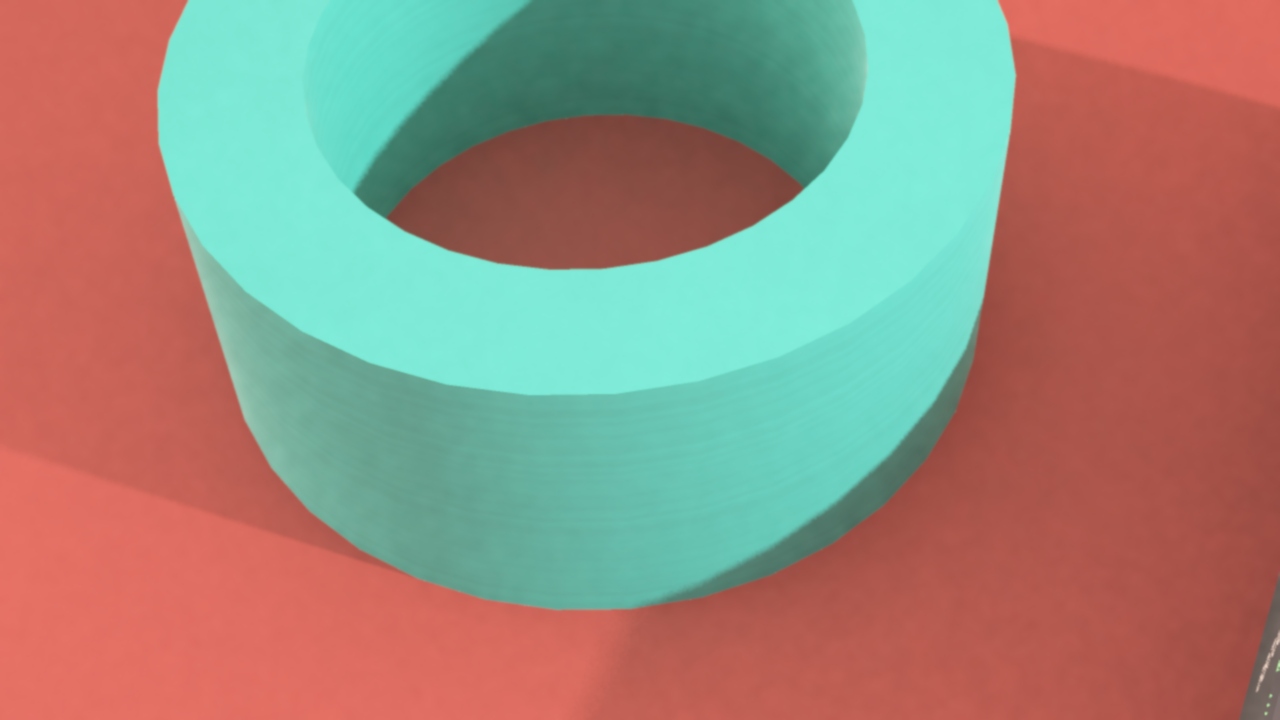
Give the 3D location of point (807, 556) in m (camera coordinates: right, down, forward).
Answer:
(0.023, 0.027, 0.272)

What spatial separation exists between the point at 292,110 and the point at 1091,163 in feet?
0.43

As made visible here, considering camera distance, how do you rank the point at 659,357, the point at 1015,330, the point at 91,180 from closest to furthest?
the point at 659,357, the point at 1015,330, the point at 91,180

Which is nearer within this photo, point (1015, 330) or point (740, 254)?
point (740, 254)

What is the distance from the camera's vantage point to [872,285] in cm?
23.9

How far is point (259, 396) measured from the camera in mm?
266

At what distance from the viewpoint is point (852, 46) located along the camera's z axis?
276 millimetres

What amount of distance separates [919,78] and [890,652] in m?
0.08

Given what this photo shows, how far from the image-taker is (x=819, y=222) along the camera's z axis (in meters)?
0.25

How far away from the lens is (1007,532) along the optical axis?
0.27 m

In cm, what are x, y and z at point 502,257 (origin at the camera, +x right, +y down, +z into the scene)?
(-2.1, -1.6, 30.8)

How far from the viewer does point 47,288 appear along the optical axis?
1.008 ft

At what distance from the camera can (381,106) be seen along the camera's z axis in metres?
0.30

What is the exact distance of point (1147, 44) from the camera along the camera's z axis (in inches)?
13.12

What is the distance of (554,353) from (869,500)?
6.0 cm

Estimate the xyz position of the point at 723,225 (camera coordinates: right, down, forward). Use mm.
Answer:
(13, -21, 311)

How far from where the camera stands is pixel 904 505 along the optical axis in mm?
277

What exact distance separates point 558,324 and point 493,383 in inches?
0.45

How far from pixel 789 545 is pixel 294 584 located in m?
0.07

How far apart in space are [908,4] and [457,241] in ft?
0.27

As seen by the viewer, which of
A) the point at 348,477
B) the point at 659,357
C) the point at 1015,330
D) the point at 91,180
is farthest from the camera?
the point at 91,180

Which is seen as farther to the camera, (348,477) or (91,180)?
(91,180)

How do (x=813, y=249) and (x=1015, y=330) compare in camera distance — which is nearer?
(x=813, y=249)
